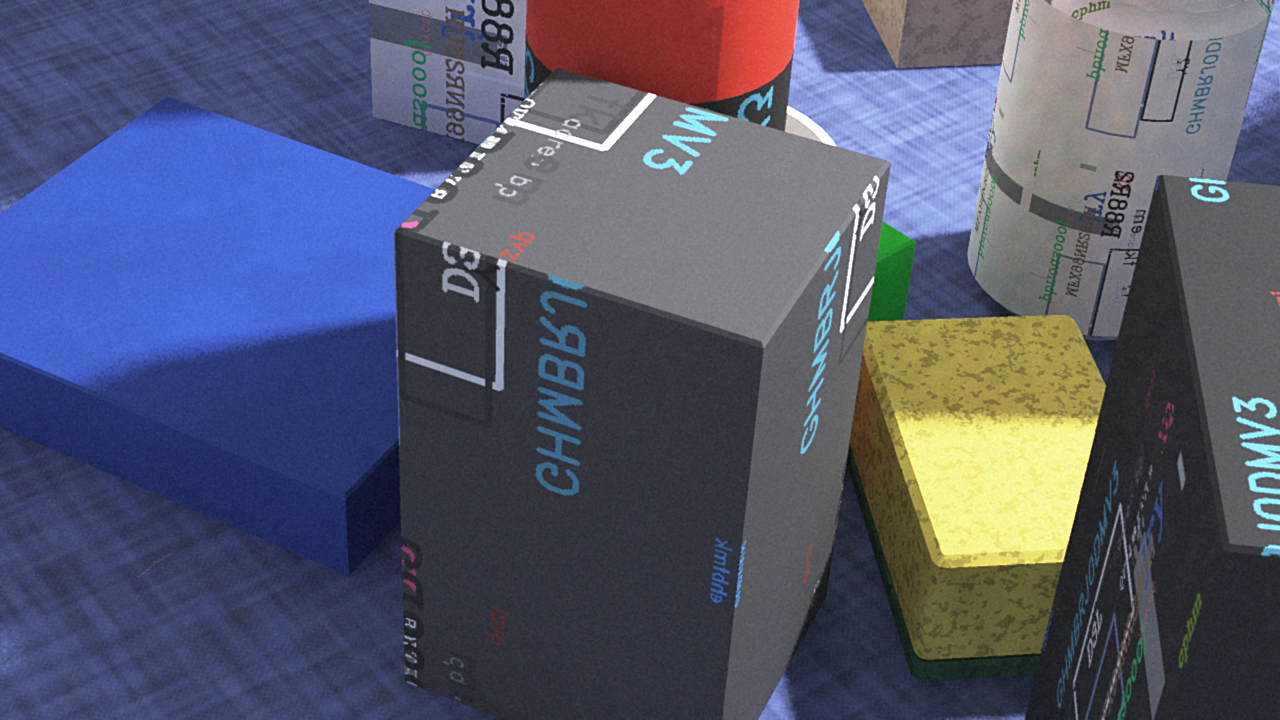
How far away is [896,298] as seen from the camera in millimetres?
551

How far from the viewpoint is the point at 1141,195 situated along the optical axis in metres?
0.540

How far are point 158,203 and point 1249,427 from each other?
337 mm

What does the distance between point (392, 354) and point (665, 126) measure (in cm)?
12.4

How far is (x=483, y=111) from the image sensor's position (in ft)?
2.069

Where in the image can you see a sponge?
(972, 481)

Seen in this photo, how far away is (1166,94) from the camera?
1.712ft

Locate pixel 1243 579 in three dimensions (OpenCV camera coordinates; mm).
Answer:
(85, 31, 295)

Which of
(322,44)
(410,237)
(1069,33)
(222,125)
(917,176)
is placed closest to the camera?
(410,237)

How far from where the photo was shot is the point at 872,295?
1.778ft

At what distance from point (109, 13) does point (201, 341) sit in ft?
0.714

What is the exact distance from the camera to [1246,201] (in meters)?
0.361

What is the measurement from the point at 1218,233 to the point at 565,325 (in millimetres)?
117

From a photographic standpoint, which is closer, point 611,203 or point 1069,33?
point 611,203

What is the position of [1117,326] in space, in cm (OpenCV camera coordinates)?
(13.0, -0.9, 56.7)

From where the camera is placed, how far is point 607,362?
38.4cm

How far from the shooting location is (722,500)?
1.284ft

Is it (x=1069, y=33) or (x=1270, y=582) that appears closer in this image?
(x=1270, y=582)
